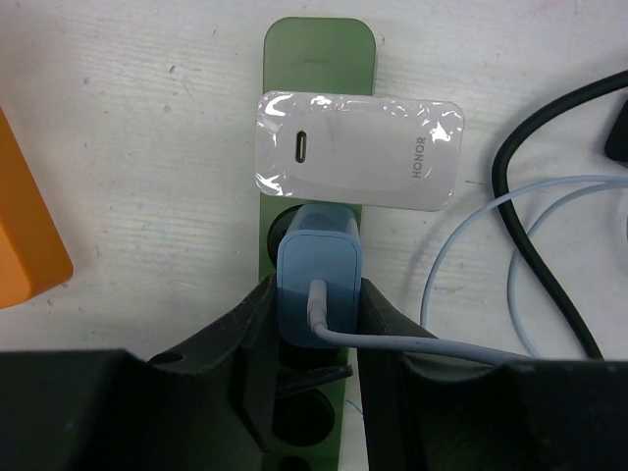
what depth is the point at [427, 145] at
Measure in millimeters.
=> I'd estimate 102 mm.
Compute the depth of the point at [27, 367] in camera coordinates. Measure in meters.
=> The point at [27, 367] sits about 0.035 m away.
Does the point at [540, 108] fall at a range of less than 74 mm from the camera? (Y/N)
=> N.
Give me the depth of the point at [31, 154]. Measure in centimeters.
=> Around 19.8 cm.
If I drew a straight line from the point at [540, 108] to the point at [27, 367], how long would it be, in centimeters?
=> Straight line: 21.3 cm.
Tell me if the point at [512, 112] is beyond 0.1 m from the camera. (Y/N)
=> Y.
